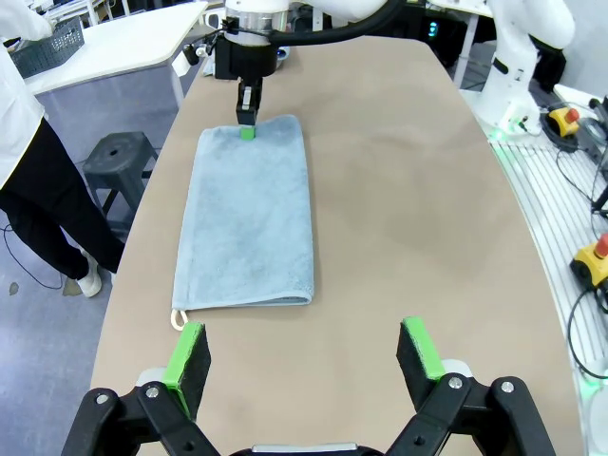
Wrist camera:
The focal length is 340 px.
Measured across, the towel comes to 0.178 metres.
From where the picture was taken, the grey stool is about 1.231 metres away.
